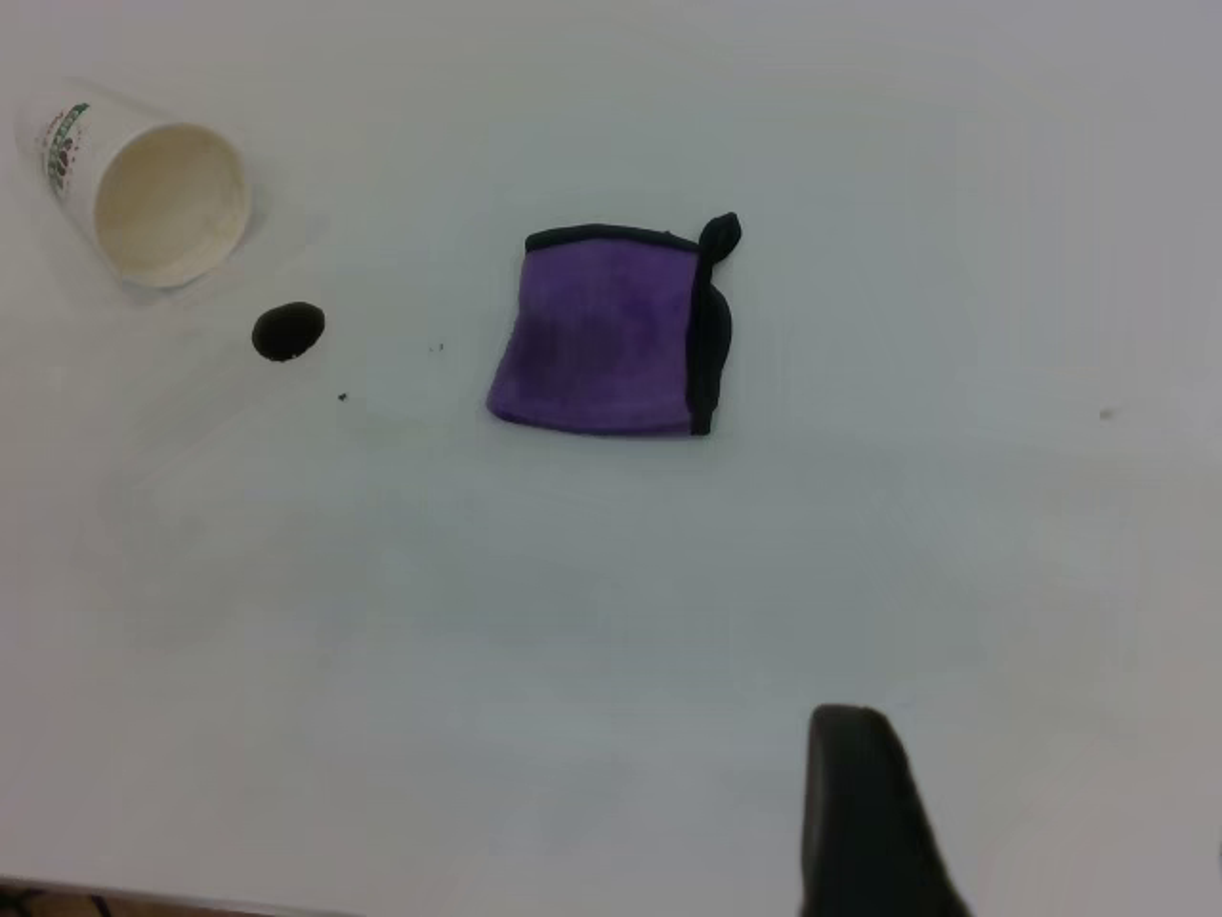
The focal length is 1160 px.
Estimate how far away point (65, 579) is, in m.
0.54
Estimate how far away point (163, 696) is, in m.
0.51
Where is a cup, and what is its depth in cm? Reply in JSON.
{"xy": [149, 182], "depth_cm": 59.1}
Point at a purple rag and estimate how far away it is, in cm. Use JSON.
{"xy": [617, 348], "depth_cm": 58.5}
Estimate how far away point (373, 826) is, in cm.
47.7
